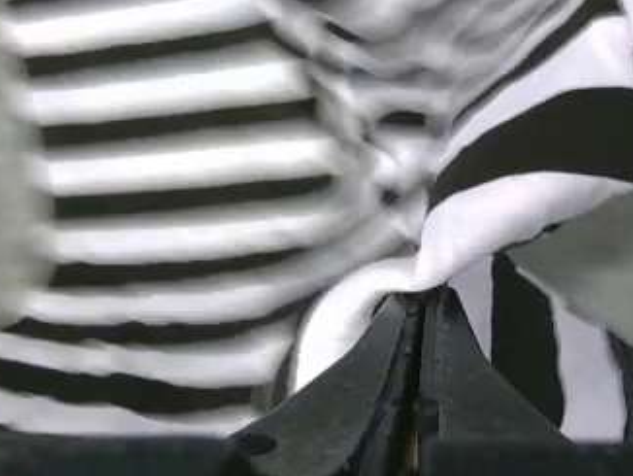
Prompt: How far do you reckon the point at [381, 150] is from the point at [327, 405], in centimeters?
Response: about 27.8 cm

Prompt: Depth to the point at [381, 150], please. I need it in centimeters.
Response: about 35.9 cm

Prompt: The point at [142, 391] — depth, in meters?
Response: about 0.418 m

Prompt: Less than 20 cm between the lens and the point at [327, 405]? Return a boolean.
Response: true

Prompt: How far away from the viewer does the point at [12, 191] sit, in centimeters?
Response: about 43.6 cm

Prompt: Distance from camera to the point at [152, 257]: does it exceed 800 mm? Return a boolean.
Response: false

